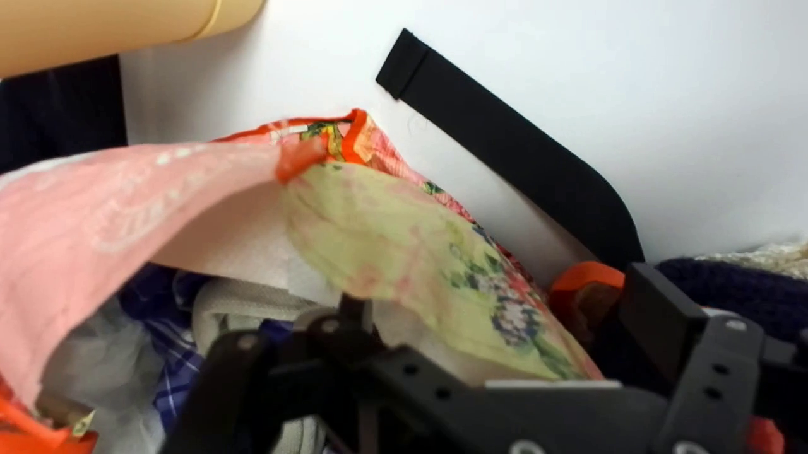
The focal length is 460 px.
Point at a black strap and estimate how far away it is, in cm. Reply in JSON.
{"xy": [419, 76], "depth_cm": 29.2}
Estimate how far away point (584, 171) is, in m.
0.280
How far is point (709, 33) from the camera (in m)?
0.230
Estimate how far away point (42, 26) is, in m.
0.188
